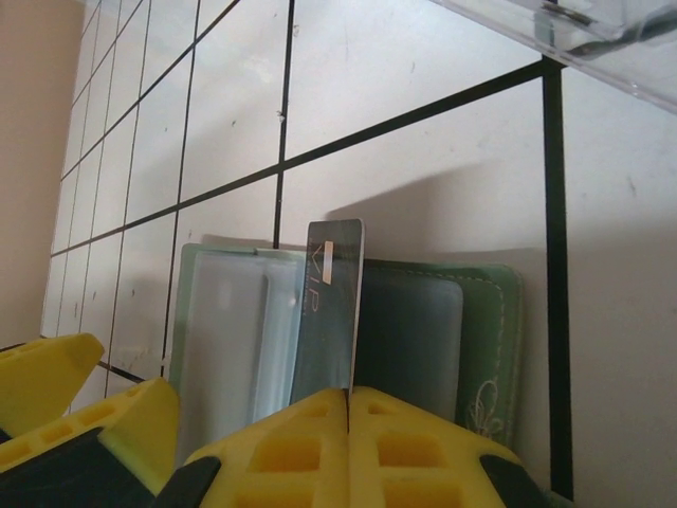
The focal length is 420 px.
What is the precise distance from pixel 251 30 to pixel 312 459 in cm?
19.1

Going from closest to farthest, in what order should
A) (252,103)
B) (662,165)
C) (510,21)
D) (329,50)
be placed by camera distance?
(662,165) < (510,21) < (329,50) < (252,103)

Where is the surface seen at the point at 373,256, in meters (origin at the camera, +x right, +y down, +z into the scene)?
(0.010, -0.001, 0.120)

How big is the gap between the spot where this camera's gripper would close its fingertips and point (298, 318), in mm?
42

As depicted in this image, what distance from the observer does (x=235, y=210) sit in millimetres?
185

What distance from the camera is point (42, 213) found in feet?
1.892

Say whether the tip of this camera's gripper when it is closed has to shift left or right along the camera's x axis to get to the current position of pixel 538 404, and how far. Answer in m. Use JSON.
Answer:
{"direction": "right", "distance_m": 0.038}

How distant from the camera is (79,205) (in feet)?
1.438

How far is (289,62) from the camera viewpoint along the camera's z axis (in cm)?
16.7

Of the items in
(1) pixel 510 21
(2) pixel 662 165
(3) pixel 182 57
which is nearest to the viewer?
(2) pixel 662 165

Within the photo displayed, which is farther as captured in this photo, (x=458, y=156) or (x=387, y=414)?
(x=458, y=156)

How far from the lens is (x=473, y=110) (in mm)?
102

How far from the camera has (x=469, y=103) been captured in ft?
0.338

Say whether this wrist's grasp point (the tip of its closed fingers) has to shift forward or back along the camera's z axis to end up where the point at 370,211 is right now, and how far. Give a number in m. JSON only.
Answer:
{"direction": "forward", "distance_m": 0.030}

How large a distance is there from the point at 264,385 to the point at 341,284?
5.5 cm

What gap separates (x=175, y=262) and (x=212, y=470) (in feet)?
0.600

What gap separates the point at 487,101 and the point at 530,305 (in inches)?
1.94

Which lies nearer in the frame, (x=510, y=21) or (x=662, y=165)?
(x=662, y=165)

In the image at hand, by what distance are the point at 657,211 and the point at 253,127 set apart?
0.496 feet

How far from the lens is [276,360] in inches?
5.22

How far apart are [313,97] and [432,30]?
0.168ft

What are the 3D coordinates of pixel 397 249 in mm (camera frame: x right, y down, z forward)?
(16, -3, 114)

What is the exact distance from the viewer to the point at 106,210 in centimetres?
35.3

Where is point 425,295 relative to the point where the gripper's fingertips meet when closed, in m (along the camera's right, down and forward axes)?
(0.019, -0.026, 0.006)

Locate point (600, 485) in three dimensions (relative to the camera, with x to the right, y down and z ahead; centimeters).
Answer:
(4.7, 4.0, 7.4)

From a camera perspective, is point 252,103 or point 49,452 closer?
point 49,452

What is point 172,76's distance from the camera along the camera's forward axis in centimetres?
26.8
